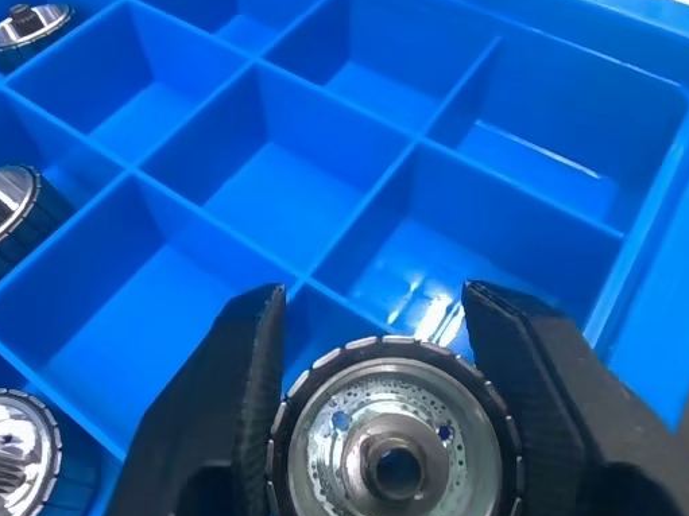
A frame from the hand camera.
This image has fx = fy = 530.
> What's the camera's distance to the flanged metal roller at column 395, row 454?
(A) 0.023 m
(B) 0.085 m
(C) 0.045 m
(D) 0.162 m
B
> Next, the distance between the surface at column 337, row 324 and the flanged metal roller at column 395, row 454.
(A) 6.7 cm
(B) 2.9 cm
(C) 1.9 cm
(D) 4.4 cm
D
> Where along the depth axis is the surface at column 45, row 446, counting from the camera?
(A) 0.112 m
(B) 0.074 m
A
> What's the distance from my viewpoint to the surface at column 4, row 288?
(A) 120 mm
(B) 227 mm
A
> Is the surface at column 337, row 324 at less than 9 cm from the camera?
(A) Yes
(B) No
B
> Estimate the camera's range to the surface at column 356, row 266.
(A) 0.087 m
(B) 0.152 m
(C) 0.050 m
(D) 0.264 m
B
